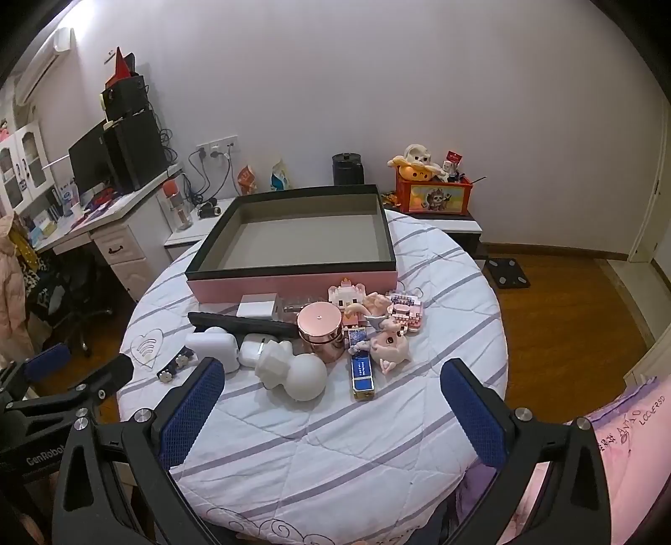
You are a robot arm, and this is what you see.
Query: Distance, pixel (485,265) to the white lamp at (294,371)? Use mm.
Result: Approximately 1489 millimeters.
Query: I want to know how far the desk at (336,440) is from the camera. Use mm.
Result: 204 millimeters.
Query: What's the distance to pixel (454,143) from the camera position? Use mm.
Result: Looks like 1021 millimeters.
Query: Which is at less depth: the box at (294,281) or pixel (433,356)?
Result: It's pixel (433,356).
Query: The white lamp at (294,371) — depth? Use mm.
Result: Its depth is about 223 millimeters.
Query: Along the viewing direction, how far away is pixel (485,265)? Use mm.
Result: 1346 millimeters or so.
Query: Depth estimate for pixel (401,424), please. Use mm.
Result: I'd estimate 208 millimeters.
